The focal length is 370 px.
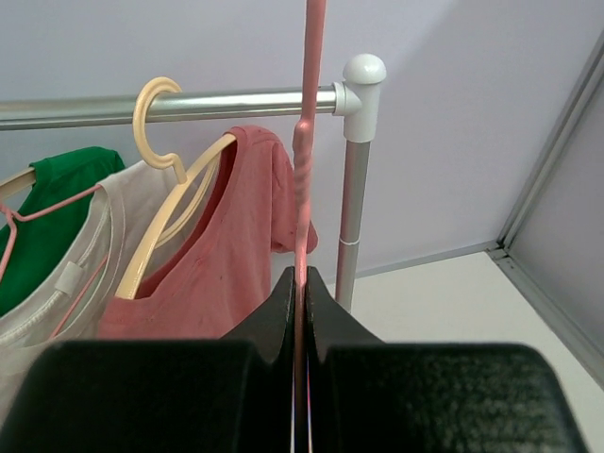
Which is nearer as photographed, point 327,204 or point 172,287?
point 172,287

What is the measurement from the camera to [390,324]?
29.82 inches

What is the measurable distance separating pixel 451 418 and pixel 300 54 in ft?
1.764

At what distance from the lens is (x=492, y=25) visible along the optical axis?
555 mm

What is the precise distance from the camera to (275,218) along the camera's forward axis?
22.29 inches

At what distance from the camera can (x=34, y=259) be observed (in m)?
0.370

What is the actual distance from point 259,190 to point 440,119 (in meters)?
0.369

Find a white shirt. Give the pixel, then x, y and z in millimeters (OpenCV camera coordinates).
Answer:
[85,274], at (-235, 48, 391)

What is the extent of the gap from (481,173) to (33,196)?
76.4 cm

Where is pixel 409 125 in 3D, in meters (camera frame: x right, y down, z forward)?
(0.179, -0.178, 0.632)

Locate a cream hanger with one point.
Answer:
(140, 121)

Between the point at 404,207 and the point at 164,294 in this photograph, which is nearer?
the point at 164,294

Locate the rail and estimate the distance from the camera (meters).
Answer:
(236, 102), 0.267 meters

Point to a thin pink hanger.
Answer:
(310, 142)

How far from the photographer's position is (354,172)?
1.060 ft

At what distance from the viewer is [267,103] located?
26.9cm

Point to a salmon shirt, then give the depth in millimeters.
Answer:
(226, 255), 416 millimeters

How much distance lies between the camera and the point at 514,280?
0.863 metres

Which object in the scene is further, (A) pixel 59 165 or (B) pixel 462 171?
(B) pixel 462 171

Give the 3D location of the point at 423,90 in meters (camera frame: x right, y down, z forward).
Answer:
(0.191, -0.226, 0.593)

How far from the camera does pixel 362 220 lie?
0.756 m

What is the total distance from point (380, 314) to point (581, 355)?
1.305ft
